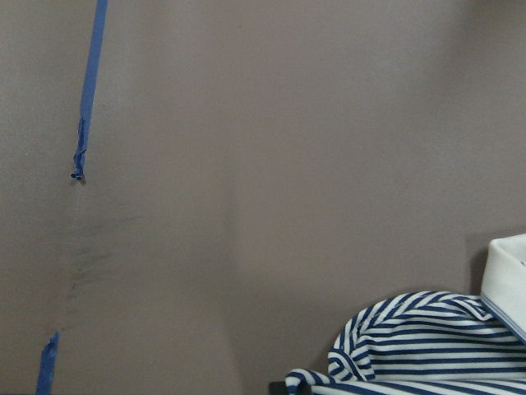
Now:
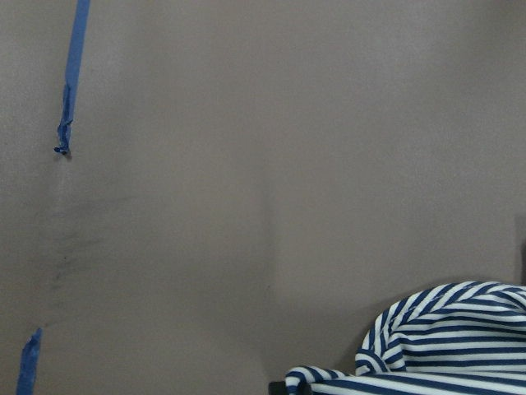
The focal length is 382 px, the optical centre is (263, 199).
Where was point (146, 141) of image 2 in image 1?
[151, 169]
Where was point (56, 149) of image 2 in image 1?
[72, 175]
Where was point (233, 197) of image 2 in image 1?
[226, 217]
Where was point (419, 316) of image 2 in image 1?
[383, 321]
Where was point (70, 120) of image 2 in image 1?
[84, 149]
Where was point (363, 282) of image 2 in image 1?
[336, 291]
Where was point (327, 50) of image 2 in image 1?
[308, 91]
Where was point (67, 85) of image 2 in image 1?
[82, 119]
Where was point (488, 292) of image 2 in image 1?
[440, 300]
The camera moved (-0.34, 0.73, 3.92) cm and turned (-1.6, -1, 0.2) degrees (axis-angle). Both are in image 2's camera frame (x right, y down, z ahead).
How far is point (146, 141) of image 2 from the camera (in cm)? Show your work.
In image 1: (151, 169)
Lens distortion: small
Corrected for the turn = (151, 169) rotated by (1.6, 1, -0.2) degrees = (158, 159)
Disparity in y = 159 - 141 = 18 px
Pixels from centre = 159 - 199 = -40 px
Depth = (focal length * move down - pixels from centre * move ahead) / disparity = (382 * 0.73 - (-40) * 3.92) / 18 = (278.86 - (-156.8)) / 18 = 435.66 / 18 = 24.2 cm
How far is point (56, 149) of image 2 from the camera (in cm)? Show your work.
In image 1: (72, 175)
Lens distortion: small
Corrected for the turn = (72, 175) rotated by (1.6, 1, -0.2) degrees = (80, 165)
Disparity in x = 80 - 56 = 24 px
Pixels from centre = 80 - 263 = -183 px
Depth = (focal length * move right - pixels from centre * move ahead) / disparity = (382 * (-0.34) - (-183) * 3.92) / 24 = (-129.88 - (-717.36)) / 24 = 587.48 / 24 = 24.5 cm
